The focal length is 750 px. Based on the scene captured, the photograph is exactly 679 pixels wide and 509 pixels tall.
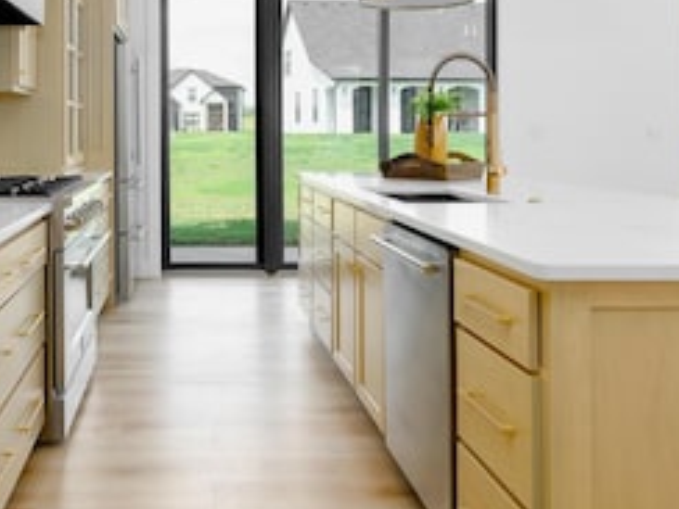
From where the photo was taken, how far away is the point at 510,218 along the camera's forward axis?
6.97ft

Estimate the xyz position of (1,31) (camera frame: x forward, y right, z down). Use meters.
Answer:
(3.13, -1.53, -1.00)

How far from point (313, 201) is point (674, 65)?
11.9 ft

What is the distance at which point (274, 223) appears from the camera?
5.85 m

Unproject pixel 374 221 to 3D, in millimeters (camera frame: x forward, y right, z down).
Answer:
(2695, 113, -134)

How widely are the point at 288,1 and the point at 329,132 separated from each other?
1.09 m

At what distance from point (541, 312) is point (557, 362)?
10cm

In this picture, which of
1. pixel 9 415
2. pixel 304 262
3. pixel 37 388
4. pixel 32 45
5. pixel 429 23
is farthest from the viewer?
pixel 429 23

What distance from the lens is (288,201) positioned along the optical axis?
5.88 metres

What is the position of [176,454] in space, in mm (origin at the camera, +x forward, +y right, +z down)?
(2689, -575, 670)

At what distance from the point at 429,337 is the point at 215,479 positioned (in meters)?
0.91

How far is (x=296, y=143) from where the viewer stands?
5.84m

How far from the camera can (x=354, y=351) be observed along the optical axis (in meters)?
3.07

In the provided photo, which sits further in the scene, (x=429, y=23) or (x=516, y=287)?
(x=429, y=23)

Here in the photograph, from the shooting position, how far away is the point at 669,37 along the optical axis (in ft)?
19.8

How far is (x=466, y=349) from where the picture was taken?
1900 mm

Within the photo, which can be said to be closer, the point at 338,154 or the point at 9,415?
the point at 9,415

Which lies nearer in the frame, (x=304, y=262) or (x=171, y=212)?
(x=304, y=262)

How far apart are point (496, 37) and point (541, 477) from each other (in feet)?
16.1

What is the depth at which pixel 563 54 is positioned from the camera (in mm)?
5992

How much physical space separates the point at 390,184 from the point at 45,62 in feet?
6.03

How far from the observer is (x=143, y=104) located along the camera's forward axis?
5537 millimetres

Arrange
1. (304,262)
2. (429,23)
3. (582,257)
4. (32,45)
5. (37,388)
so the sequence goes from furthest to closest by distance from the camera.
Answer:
(429,23)
(304,262)
(32,45)
(37,388)
(582,257)
